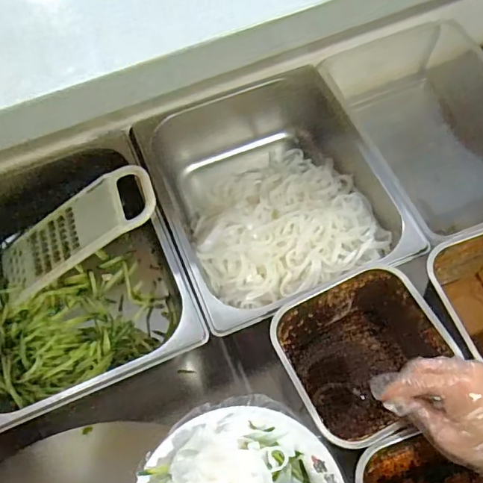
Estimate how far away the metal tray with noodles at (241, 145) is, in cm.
63.3
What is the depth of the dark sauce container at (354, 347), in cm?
52.2
